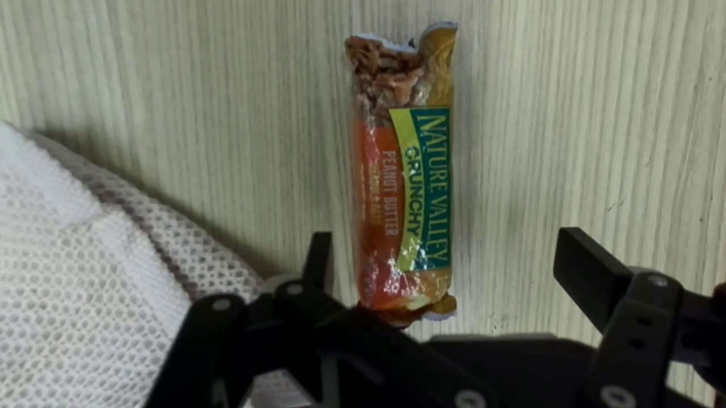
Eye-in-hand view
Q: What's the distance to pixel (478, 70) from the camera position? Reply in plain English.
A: From the lens, pixel (478, 70) is about 18.6cm away.
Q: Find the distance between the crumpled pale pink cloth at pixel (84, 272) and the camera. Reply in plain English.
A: In this image, the depth of the crumpled pale pink cloth at pixel (84, 272) is roughly 18.5cm.
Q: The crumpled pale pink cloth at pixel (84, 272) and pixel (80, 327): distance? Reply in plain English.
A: The segment joining the crumpled pale pink cloth at pixel (84, 272) and pixel (80, 327) has a length of 2.5cm.
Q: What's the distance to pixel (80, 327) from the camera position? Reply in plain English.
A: From where the picture was taken, pixel (80, 327) is about 18.6cm away.
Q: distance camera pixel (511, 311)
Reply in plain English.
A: Pixel (511, 311) is at a depth of 20.6cm.
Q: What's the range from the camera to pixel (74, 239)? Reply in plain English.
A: The camera is separated from pixel (74, 239) by 18.1cm.
